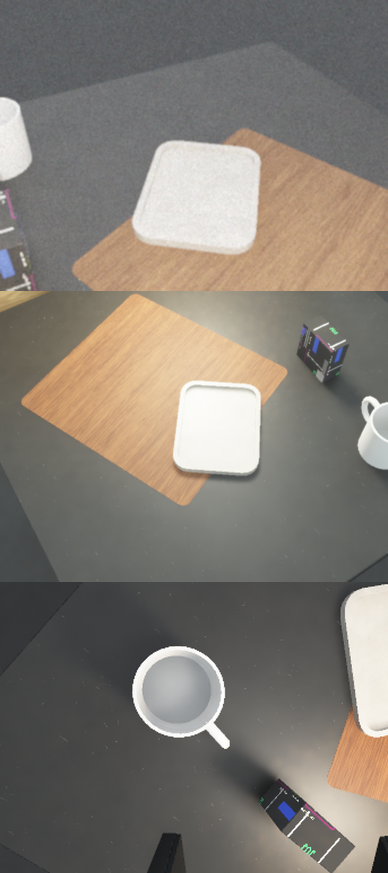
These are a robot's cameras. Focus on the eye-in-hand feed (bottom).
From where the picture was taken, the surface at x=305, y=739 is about 41 cm away.
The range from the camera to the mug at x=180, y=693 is 39 cm.
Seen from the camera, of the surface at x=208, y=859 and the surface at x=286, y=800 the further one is the surface at x=208, y=859.
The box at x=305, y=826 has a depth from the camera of 33 cm.
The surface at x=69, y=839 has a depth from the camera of 41 cm.
